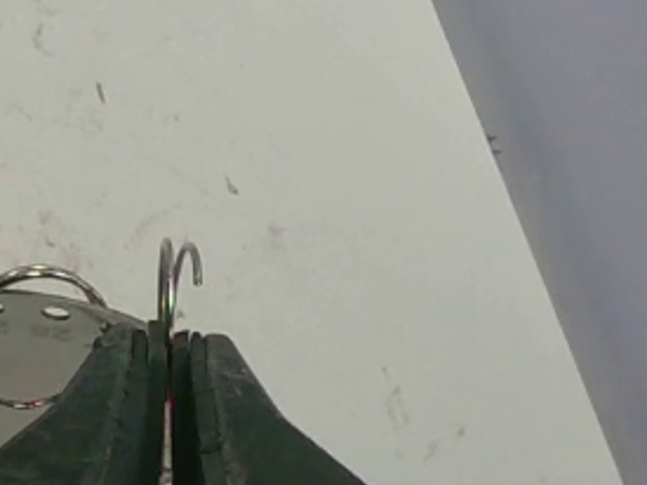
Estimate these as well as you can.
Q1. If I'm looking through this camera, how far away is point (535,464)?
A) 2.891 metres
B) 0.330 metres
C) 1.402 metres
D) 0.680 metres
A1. D) 0.680 metres

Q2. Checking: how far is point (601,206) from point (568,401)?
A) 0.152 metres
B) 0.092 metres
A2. A) 0.152 metres

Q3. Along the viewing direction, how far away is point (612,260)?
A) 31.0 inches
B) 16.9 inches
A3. A) 31.0 inches

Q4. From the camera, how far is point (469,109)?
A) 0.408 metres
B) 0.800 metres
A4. B) 0.800 metres

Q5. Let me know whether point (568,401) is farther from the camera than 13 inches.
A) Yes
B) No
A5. A) Yes

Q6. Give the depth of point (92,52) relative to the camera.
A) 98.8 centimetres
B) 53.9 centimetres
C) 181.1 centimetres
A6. B) 53.9 centimetres

